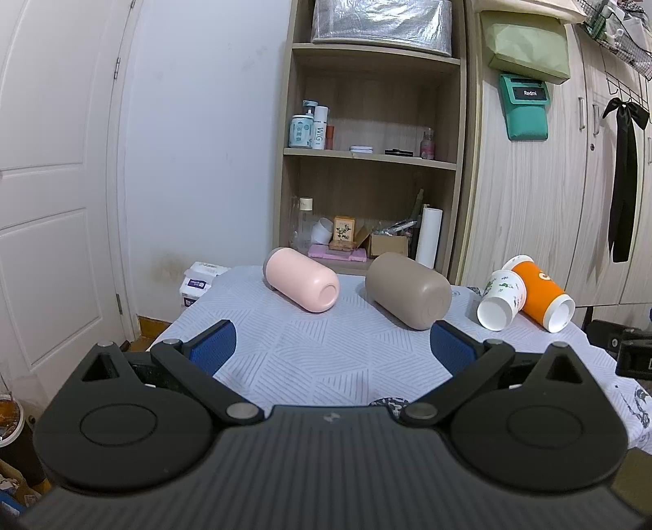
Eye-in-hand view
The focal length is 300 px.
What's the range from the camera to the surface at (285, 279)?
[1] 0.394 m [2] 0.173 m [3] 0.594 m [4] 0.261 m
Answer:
1
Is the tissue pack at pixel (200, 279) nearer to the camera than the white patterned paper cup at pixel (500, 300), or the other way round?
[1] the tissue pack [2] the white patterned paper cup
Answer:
2
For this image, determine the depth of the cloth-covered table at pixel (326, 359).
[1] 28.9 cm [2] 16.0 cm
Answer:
1
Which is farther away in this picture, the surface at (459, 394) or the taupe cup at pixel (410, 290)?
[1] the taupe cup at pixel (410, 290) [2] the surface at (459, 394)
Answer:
1
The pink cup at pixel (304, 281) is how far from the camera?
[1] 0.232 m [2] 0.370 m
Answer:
2
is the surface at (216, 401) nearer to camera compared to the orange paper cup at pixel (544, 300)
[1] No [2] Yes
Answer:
2
